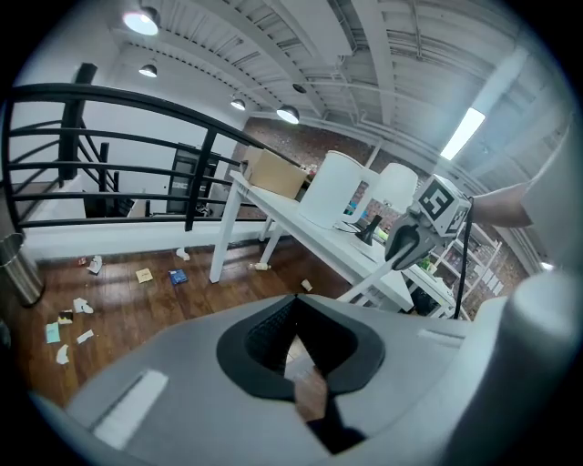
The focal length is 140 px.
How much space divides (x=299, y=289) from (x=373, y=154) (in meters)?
3.159

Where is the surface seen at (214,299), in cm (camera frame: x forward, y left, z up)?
(75.3, 49.6, -45.9)

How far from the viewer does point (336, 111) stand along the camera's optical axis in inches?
117.94

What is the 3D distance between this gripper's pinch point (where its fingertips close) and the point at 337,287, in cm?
162.5

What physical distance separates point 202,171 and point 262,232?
0.919 meters

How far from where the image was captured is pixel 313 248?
40.2cm

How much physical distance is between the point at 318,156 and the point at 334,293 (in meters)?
3.428

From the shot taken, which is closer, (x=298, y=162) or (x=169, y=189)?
(x=298, y=162)

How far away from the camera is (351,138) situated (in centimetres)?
294.2

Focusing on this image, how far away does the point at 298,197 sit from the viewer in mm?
621

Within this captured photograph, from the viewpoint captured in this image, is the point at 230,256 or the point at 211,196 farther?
the point at 211,196

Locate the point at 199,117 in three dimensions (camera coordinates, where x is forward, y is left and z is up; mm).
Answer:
(589, 546, 658)

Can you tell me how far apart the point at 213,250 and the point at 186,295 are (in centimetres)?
50.2

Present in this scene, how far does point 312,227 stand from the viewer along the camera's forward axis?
392 millimetres

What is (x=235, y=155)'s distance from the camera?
552.4 cm

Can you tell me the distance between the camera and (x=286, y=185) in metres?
0.554

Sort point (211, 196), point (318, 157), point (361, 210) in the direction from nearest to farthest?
point (361, 210)
point (318, 157)
point (211, 196)

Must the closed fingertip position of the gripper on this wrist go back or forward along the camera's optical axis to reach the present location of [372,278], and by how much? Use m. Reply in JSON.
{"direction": "forward", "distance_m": 0.165}

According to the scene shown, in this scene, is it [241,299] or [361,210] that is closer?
[361,210]

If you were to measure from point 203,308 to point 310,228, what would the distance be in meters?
0.804

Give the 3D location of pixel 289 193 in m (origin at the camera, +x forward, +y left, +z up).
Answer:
(0.583, 0.012, 0.152)

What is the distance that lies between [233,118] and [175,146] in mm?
5833

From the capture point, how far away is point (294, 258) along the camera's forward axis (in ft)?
5.349

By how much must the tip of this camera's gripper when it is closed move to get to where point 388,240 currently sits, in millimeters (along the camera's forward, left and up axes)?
(164, -211, 25)

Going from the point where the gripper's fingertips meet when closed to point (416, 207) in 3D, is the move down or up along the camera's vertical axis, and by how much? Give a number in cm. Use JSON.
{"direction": "up", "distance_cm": 9.1}

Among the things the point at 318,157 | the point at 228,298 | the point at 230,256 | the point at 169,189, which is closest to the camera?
the point at 228,298

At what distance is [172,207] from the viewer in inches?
187.64
